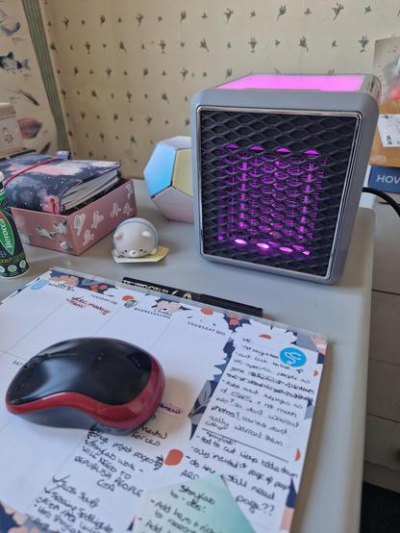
Input: does the cardboard box at (77, 221) sit closer to the lens than the wireless mouse at (88, 386) does
Output: no
Input: What's the distance from my viewpoint to the dodecahedron lamp at (171, 178)?
Output: 57.4cm
Input: i need the depth for pixel (223, 190)
Output: 48.8cm
Input: Distance from the dodecahedron lamp at (171, 178) to the white animal figurine at (136, 239)?
Output: 8.7cm
Input: Give the depth of the black pen at (195, 296) relative to the camera.
Output: 47.6cm
Input: Is pixel (161, 325) nearer to the camera than the white animal figurine at (136, 239), or the other way round?
Output: pixel (161, 325)
Input: Depth check: is pixel (90, 402) in front of pixel (142, 63) from the camera's point of view?
Output: yes
